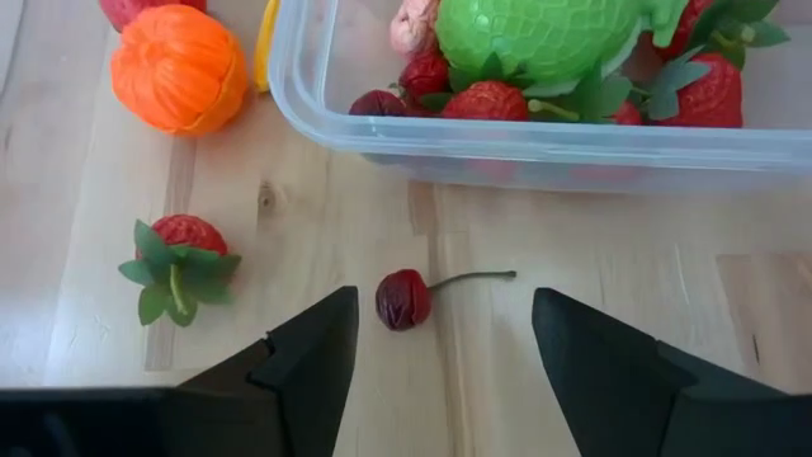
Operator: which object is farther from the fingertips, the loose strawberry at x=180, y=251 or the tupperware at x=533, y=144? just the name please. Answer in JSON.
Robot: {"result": "loose strawberry"}
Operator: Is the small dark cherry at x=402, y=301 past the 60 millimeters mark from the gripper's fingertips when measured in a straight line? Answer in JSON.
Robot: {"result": false}
